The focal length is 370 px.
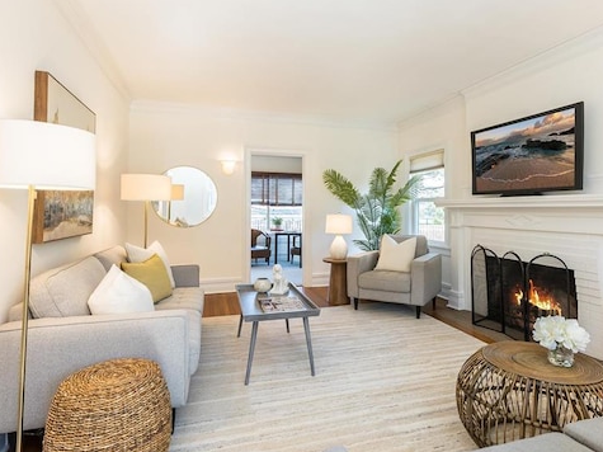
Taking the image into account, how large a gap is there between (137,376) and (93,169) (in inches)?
36.2

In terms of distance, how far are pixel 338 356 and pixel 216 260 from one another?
2899 millimetres

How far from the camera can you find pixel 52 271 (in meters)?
2.35

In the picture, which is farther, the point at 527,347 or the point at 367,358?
the point at 367,358

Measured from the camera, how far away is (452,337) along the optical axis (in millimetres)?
3429

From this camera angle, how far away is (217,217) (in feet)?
17.9

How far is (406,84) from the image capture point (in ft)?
13.7

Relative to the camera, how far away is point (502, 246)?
377 cm

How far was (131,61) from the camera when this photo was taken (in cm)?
375

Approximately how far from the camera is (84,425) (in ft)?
5.04

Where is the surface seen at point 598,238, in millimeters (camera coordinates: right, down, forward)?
(2416, 99, 2801)

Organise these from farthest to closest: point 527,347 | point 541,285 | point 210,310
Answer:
point 210,310 > point 541,285 > point 527,347

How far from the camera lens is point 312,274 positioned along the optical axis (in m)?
5.87

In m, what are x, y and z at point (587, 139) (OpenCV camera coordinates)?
(2.42, -0.74, 2.91)

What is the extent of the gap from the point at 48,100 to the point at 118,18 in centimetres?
99

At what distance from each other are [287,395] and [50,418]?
131cm

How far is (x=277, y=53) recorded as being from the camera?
343 centimetres

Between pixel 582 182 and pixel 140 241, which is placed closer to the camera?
pixel 582 182

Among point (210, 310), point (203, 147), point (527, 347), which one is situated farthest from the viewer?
point (203, 147)

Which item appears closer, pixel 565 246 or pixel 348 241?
pixel 565 246

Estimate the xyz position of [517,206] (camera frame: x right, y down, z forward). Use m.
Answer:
(2.13, -0.19, 3.46)

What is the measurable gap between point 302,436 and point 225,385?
0.81 m

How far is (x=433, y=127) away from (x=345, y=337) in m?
3.28
